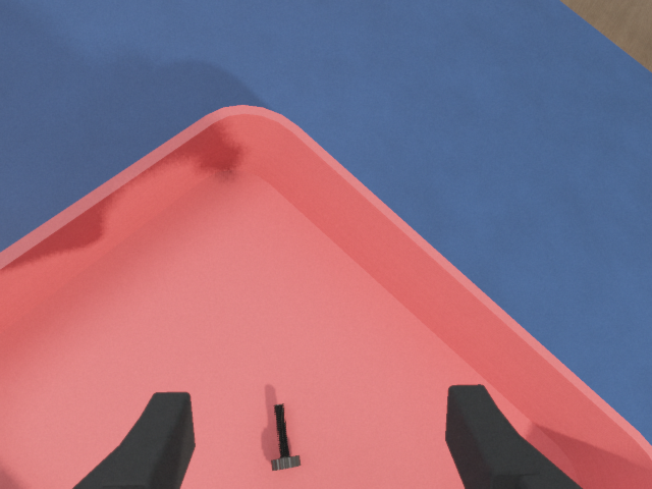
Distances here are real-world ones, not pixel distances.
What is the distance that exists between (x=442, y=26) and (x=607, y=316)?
28.5cm

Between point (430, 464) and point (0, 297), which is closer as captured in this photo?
point (0, 297)

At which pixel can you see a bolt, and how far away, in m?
(283, 443), 0.235 m

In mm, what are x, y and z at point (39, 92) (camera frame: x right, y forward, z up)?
(-171, 284, 91)

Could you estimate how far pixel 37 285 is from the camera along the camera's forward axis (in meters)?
0.219

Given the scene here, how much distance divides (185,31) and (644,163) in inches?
16.63

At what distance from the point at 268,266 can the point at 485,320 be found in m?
0.126

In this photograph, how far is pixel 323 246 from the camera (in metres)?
0.299

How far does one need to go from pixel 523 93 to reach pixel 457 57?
69mm

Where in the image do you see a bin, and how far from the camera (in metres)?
[265, 321], 0.267 metres

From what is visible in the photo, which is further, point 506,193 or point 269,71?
point 506,193

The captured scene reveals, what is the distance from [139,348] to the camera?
0.789 feet

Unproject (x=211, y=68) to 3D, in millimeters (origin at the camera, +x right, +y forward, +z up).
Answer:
(-80, 332, 122)

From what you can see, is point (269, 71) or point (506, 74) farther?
point (506, 74)

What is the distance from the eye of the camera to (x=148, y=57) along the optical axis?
319mm

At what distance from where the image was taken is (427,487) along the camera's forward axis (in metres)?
0.258

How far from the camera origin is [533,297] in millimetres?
340

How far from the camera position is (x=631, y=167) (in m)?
0.441

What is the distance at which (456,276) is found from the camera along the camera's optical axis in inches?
9.96
